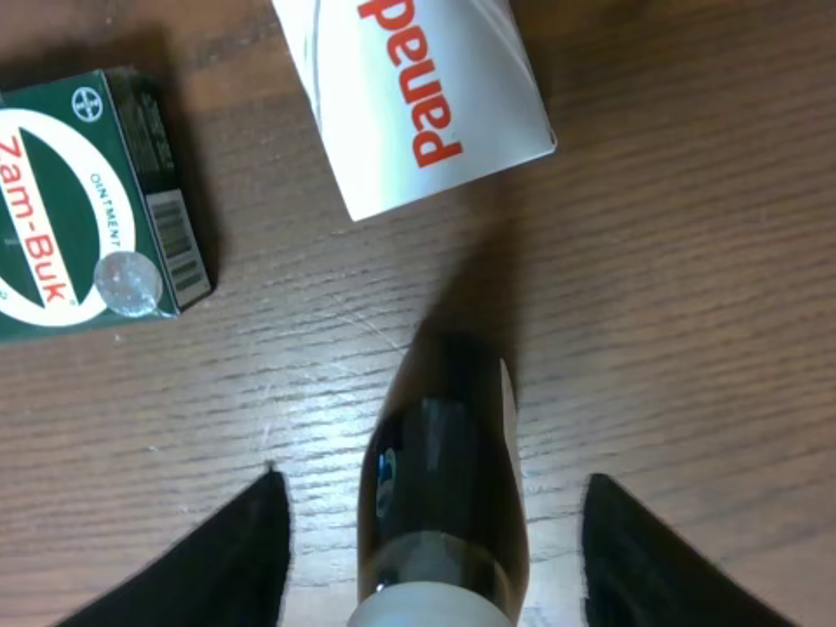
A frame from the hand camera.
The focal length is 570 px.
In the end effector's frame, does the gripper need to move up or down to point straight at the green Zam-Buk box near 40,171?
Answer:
up
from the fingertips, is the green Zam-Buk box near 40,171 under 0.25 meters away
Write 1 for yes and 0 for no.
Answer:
1
